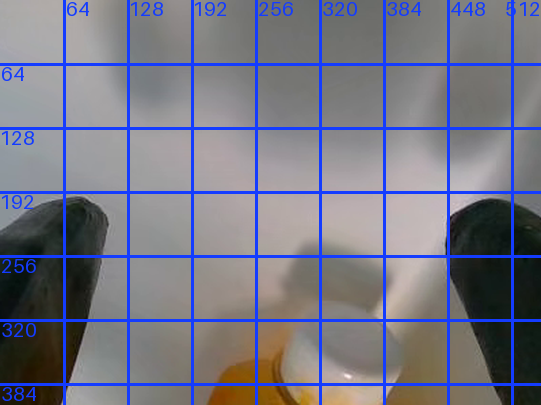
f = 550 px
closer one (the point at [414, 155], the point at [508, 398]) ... point at [508, 398]
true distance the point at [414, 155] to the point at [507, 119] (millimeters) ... 23
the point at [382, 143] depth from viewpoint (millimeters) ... 143
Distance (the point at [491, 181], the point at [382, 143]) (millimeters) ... 28
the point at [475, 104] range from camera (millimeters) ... 134
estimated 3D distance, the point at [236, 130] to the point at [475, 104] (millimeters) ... 61
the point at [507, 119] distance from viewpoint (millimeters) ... 132
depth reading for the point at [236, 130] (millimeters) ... 151
